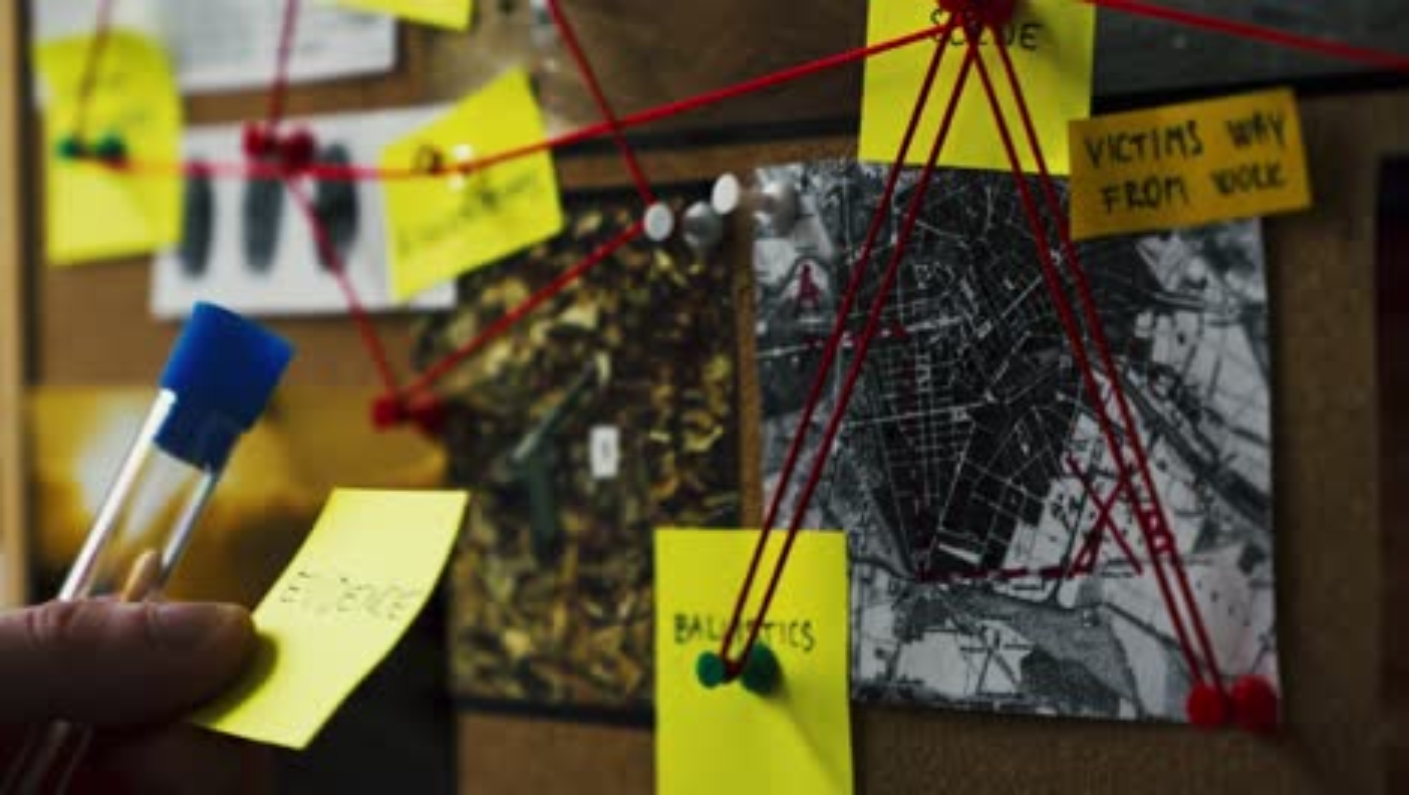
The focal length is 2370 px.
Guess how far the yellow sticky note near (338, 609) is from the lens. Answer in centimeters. 72.9 cm
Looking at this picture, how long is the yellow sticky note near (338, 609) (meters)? 0.095 m
